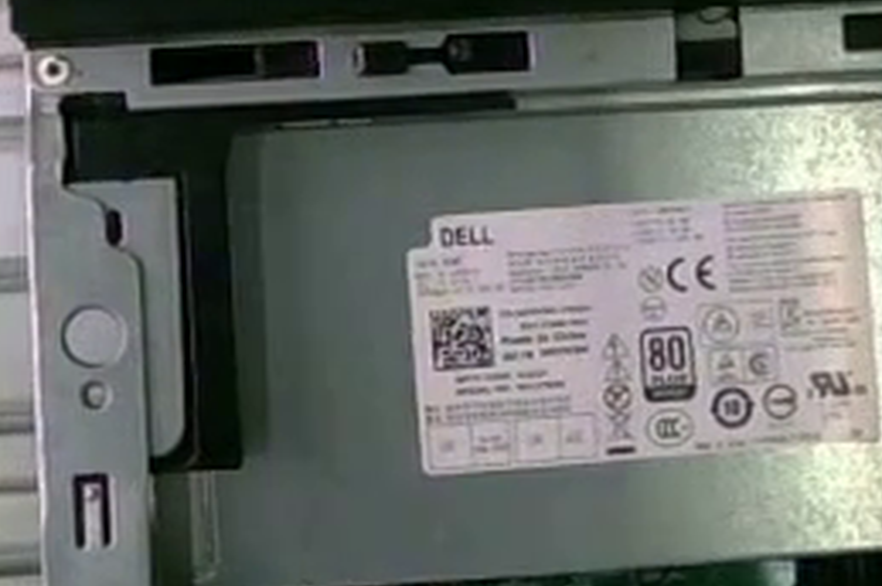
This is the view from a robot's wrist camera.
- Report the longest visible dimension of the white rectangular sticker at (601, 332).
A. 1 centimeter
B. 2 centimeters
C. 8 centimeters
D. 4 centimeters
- C.
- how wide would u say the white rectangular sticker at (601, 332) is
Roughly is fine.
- 4 centimeters
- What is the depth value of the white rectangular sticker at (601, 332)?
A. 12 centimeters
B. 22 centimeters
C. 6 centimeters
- B.
